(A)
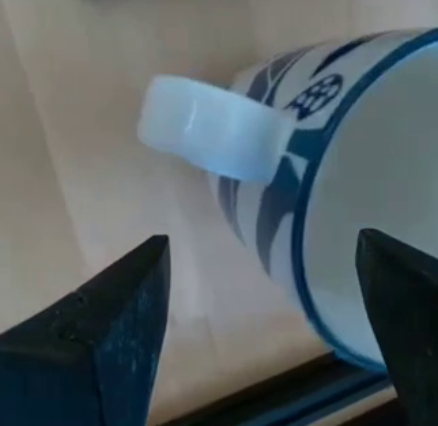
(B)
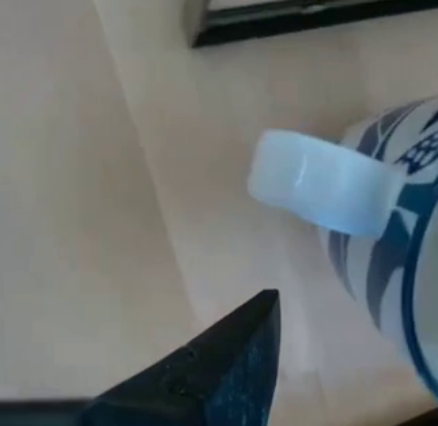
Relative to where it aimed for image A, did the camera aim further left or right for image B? left
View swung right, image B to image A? yes
